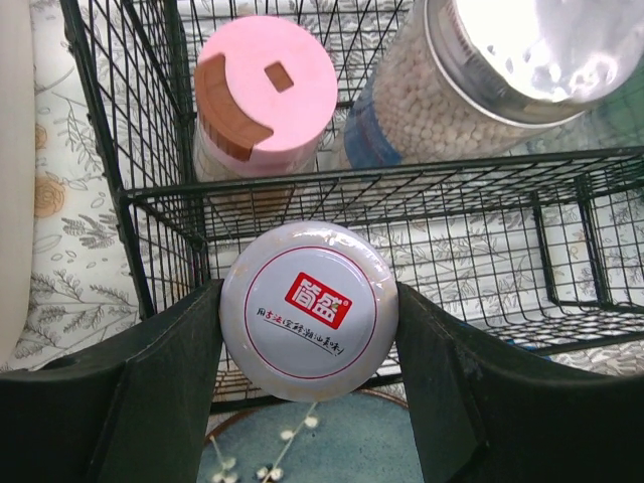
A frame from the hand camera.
What distance separates pixel [433, 261] from pixel [371, 354]?
1) 29.0 cm 2) 16.8 cm
2
Estimate depth: pixel [596, 237].
1) 46.1 cm 2) 84.0 cm 3) 25.3 cm 4) 153.2 cm
3
I want to know how far pixel [357, 121] is from pixel [596, 237].
1) 26.4 cm 2) 18.8 cm
2
Please tell me whether pixel [14, 290] or pixel [357, 121] is farther from the camera.
1) pixel [14, 290] 2) pixel [357, 121]
1
How far back from the lens is pixel [512, 412]?
1) 6.1 cm 2) 3.8 cm
1
How far is pixel [418, 351] from where the picture was taken?
1) 25.1 cm 2) 11.4 cm
2
Roughly how much farther back than pixel [371, 354] is pixel [433, 261]?
1) 34.0 cm 2) 22.8 cm 3) 10.2 cm 4) 15.2 cm
4
